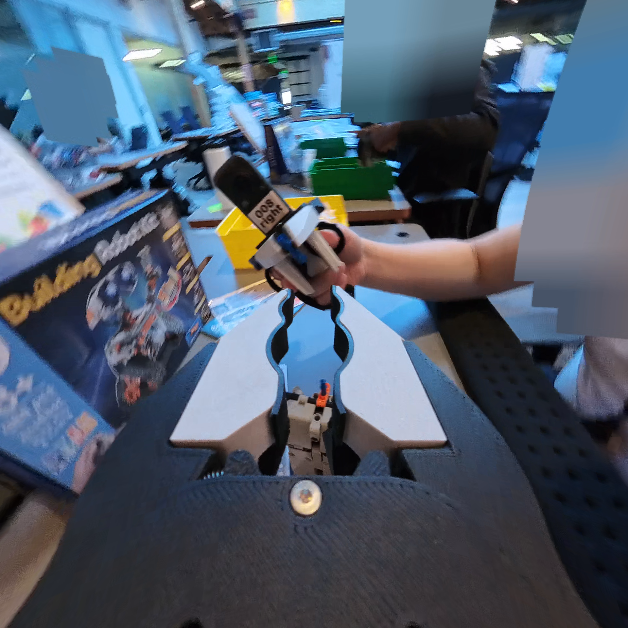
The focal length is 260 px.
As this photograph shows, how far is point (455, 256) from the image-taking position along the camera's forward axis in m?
0.384

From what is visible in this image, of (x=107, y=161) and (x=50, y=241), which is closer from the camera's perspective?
(x=50, y=241)

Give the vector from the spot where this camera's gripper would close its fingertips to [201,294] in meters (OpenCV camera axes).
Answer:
(-0.200, -0.020, 0.318)

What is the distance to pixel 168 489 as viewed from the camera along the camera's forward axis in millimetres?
55

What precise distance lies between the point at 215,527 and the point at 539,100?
154.1 cm

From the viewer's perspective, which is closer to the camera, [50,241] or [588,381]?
[50,241]

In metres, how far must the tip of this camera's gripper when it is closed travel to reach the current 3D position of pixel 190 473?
0.110

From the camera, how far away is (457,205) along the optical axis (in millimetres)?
1043

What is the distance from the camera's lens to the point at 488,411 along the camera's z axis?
30.6 cm

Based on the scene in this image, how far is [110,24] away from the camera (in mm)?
4771

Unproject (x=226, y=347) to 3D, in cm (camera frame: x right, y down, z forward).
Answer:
(-3.1, 1.2, 9.3)

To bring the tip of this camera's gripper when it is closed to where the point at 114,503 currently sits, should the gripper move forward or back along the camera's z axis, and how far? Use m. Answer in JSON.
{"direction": "back", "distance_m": 0.100}

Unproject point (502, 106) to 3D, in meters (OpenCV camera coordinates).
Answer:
(0.837, -0.923, 1.170)

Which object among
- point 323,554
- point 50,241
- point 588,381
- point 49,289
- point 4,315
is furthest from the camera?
point 588,381

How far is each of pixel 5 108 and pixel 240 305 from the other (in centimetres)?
166.2

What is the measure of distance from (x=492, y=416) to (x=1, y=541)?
1.694ft

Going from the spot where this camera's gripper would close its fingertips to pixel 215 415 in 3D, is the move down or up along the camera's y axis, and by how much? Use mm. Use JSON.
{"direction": "down", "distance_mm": 41}

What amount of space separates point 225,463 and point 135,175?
277.4 centimetres

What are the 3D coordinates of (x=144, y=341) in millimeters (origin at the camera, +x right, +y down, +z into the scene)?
(-214, 35, 333)

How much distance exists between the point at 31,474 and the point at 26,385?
0.246 feet

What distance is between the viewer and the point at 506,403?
0.309 meters

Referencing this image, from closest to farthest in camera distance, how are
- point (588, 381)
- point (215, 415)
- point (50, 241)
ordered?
1. point (215, 415)
2. point (50, 241)
3. point (588, 381)

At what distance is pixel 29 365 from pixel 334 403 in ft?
0.879

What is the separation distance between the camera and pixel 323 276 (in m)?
0.274

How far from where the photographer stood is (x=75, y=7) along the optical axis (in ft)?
13.545

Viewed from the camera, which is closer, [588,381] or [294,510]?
[294,510]

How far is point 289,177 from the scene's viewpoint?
1.169 m
